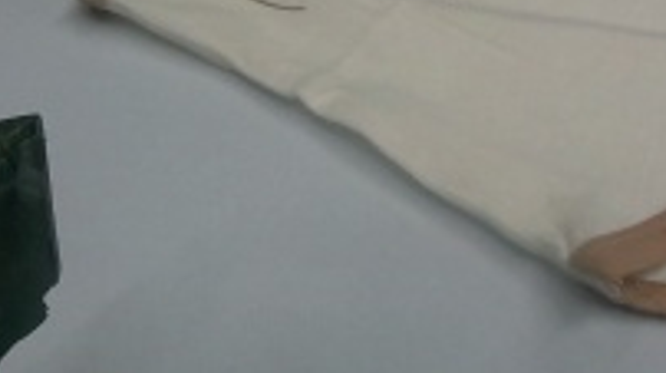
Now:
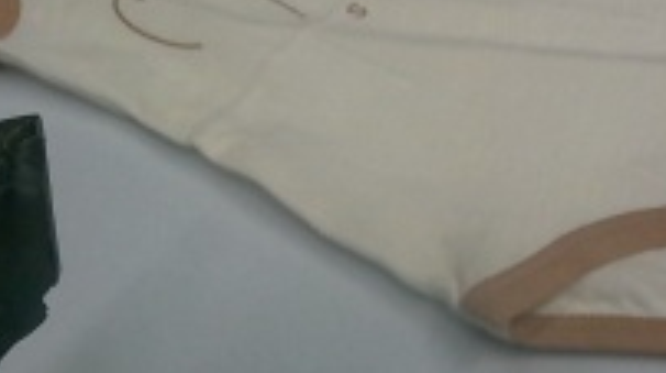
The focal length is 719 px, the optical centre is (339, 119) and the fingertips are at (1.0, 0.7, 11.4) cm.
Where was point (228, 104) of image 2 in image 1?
[330, 62]
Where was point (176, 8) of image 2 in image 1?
out of view
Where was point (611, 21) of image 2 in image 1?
out of view
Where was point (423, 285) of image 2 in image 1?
[530, 243]
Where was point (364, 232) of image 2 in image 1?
[469, 189]
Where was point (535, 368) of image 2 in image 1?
[646, 333]
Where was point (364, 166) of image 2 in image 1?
[467, 128]
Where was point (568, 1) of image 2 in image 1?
out of view
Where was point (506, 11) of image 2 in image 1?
out of view
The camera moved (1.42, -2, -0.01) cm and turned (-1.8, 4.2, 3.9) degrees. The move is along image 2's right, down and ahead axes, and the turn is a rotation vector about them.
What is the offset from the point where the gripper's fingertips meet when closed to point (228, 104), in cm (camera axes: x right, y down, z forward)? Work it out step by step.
Match in image 1: (330, 62)
Lens distortion: small
Without the rotation = (330, 62) rotated by (1.8, -4.2, -3.9) degrees = (272, 42)
Disparity in y = 42 - 104 = -62 px
Pixels from centre = 42 - 119 = -77 px
Depth = (focal length · move down - pixels from centre · move ahead) / disparity = (719 · (-2) - (-77) · (-0.01)) / (-62) = (-1438 - 0.77) / (-62) = -1438.77 / (-62) = 23.2 cm
Right of the camera = (x - centre x) · depth / focal length = (228 - 339) · 23.2 / 719 = -3.6 cm
Down from the camera = (y - centre y) · depth / focal length = (104 - 119) · 23.2 / 719 = -0.5 cm
Offset = (right, down, depth) - fingertips = (-3.6, -0.5, 23.2) - (1.0, 0.7, 11.4) = (-4.6, -1.2, 11.8) cm
Would the fingertips close on that exact spot? no
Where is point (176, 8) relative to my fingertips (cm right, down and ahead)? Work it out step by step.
Match in image 1: out of view, so can't triangulate
Depth by eye ≈ 27.2 cm
Right of the camera = (x - centre x) · depth / focal length = (176 - 339) · 27.2 / 719 = -6.2 cm
Down from the camera = (y - centre y) · depth / focal length = (8 - 119) · 27.2 / 719 = -4.2 cm
Offset = (right, down, depth) - fingertips = (-6.2, -4.2, 27.2) - (1.0, 0.7, 11.4) = (-7.2, -4.9, 15.8) cm
Would the fingertips close on that exact spot? no
